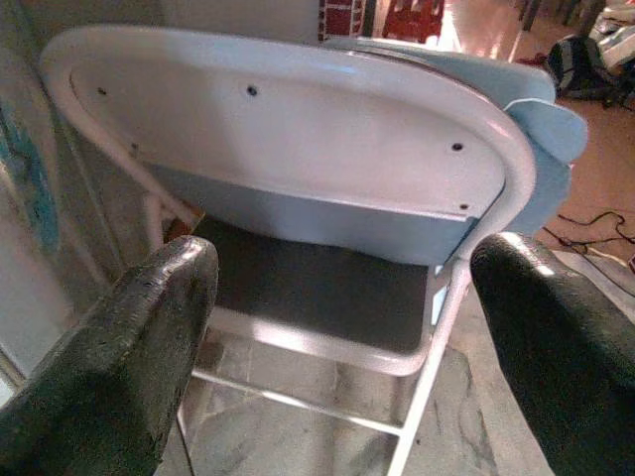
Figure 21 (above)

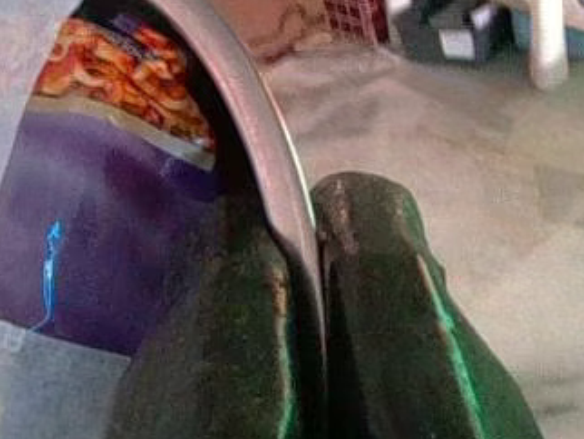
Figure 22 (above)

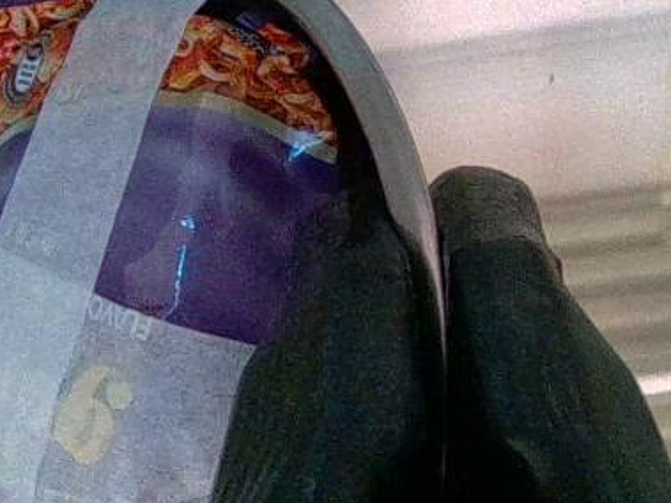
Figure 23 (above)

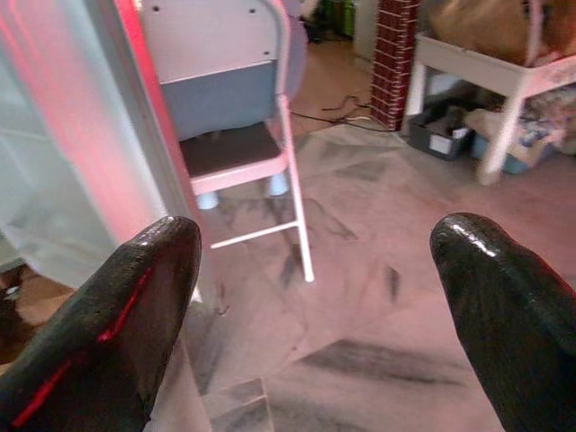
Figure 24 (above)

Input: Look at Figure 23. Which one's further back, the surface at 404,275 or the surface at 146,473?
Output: That's the surface at 146,473.
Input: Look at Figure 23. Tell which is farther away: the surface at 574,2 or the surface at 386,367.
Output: The surface at 574,2 lies farther out.
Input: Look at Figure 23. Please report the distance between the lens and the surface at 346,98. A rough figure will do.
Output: Roughly 10 cm.
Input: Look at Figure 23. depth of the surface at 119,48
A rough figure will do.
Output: It's 11 cm away.
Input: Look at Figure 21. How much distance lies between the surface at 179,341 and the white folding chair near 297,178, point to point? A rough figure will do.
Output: 28 cm
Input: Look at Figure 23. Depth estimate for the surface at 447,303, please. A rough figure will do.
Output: Around 8 cm.
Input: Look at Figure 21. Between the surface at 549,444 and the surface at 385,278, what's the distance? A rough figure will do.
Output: Approximately 48 cm.
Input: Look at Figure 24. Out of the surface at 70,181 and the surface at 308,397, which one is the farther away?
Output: The surface at 308,397 is further.
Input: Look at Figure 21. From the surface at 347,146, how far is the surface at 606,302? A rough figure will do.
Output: Close to 24 cm.
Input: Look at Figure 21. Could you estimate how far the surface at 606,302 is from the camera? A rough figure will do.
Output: Depth: 7 cm.
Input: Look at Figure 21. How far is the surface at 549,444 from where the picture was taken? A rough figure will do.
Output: About 7 cm from the camera.
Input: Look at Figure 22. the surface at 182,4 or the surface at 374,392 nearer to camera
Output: Pretty sure it's the surface at 374,392.
